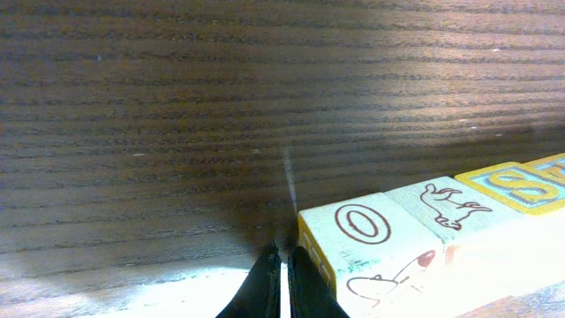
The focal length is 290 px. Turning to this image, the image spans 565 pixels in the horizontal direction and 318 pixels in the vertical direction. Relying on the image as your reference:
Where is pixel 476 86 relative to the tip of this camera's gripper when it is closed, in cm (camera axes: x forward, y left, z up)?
(0.1, -6.6, 5.8)

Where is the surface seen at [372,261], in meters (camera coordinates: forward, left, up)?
(0.073, -0.023, -0.026)

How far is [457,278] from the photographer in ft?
0.275

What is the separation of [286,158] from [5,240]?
0.247 ft

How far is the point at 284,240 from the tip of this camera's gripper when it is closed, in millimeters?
7

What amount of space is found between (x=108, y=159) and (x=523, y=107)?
13.9 cm

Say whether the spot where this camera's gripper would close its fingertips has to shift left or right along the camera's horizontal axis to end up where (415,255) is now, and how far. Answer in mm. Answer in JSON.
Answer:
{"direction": "right", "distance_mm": 36}

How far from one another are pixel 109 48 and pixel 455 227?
0.101 meters

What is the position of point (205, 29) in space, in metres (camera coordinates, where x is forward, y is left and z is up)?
(0.068, 0.019, 0.031)

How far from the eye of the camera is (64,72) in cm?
6.3

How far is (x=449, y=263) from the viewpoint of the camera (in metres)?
0.080

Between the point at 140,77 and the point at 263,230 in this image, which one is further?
the point at 263,230

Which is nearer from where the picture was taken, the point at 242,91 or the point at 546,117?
the point at 242,91

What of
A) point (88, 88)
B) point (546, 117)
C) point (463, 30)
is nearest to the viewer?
point (88, 88)

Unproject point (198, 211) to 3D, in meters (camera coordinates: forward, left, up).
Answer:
(0.084, 0.025, -0.015)

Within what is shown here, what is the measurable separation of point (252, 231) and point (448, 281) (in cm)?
6.1

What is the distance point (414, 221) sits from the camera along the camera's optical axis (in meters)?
0.085

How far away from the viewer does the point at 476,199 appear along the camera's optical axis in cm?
9.2

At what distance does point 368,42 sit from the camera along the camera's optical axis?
8.0 cm

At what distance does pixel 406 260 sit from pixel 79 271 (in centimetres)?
9.0

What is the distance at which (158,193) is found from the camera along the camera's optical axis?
79 mm

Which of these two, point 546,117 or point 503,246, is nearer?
point 503,246

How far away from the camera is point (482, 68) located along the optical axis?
0.094m

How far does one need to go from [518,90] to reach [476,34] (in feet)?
0.101

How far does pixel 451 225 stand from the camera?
82 millimetres

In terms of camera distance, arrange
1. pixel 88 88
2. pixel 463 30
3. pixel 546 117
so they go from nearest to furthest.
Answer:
pixel 88 88, pixel 463 30, pixel 546 117
